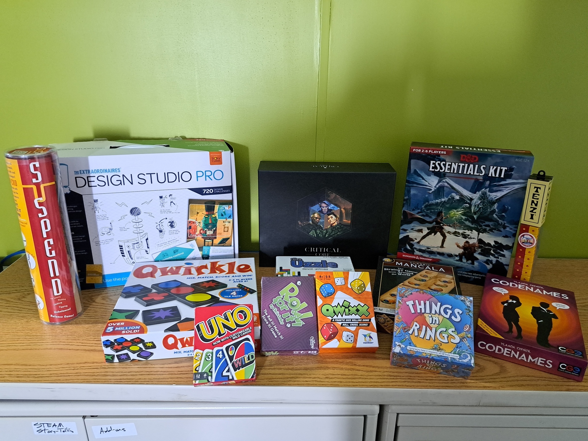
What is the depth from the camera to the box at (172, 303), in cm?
79.7
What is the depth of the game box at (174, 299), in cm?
79.7
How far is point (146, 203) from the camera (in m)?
0.86
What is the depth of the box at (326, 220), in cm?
99.5
